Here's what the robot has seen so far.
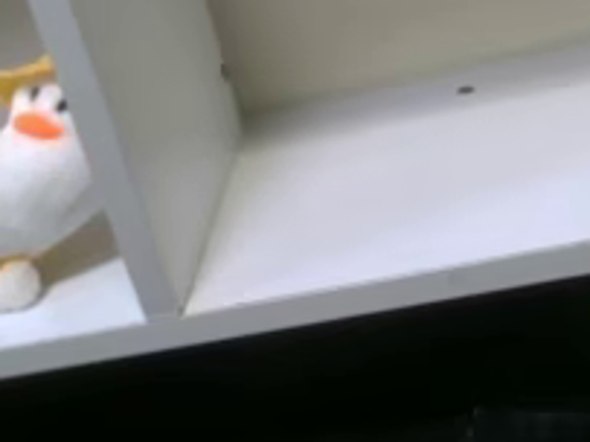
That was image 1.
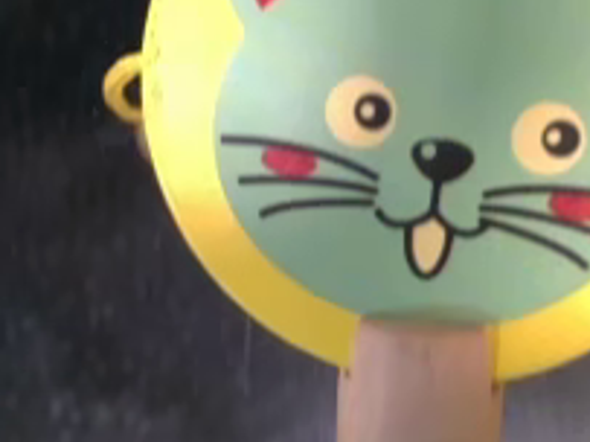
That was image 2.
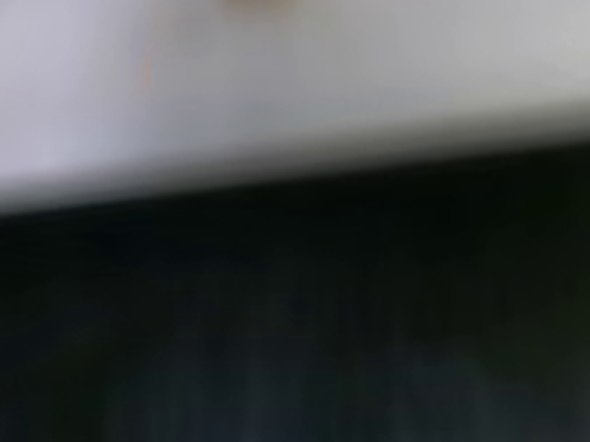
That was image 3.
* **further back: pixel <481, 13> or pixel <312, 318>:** pixel <312, 318>
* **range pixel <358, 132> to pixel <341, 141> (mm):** 4
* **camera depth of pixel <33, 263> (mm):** 309
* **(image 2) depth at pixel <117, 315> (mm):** 255
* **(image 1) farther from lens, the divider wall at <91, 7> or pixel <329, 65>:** pixel <329, 65>
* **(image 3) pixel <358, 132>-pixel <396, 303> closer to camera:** pixel <358, 132>
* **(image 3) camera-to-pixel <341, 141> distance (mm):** 215
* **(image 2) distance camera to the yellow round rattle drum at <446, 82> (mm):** 77
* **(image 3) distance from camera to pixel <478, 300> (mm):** 295
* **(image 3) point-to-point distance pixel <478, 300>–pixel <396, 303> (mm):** 25
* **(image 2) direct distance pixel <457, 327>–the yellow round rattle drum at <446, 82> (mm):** 21
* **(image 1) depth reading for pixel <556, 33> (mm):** 485
